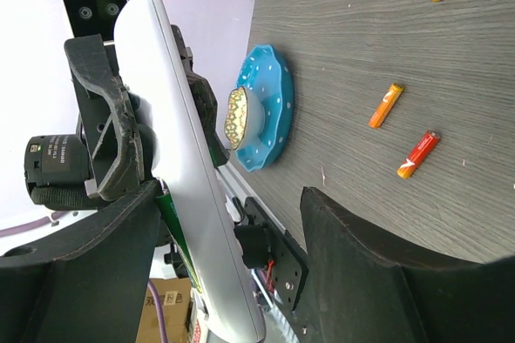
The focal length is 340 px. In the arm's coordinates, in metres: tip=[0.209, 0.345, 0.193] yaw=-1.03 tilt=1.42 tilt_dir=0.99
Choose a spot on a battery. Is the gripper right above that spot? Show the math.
Battery: at (430, 139)
Spot straight below the gripper: (506, 202)
Gap right in the image ~ -0.038 m
Gap up in the image ~ 0.048 m
Image right, in the arm's axes = (cos(yaw), sin(yaw)) = (cos(-1.03), sin(-1.03)) = (0.515, -0.857)
Image up, in the arm's axes = (-sin(yaw), cos(yaw)) = (0.857, 0.515)
Move = gap right * image right + gap up * image up = -0.038 * (0.515, -0.857) + 0.048 * (0.857, 0.515) = (0.022, 0.057) m
Goal = tip + move = (0.209, 0.345) + (0.022, 0.057) = (0.231, 0.402) m
Length of the move = sqrt(0.022**2 + 0.057**2) = 0.061 m
Lined up (within 0.02 m)? 0.061 >= 0.02, so no
